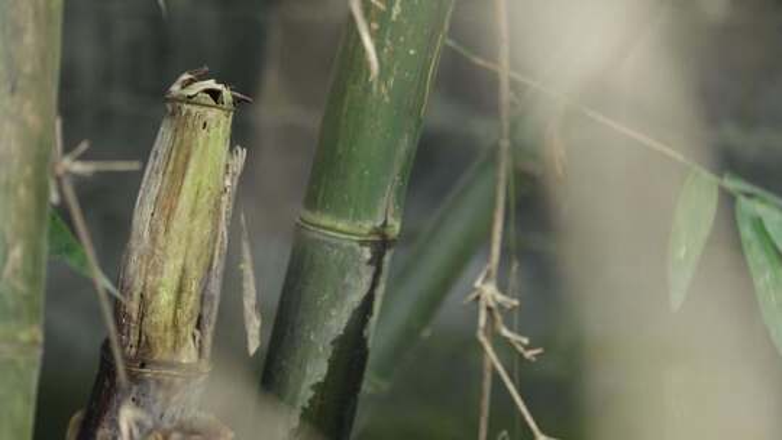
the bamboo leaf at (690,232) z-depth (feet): 5.2
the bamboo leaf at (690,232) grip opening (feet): 0.1
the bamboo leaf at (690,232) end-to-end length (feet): 0.4
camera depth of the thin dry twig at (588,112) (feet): 5.1
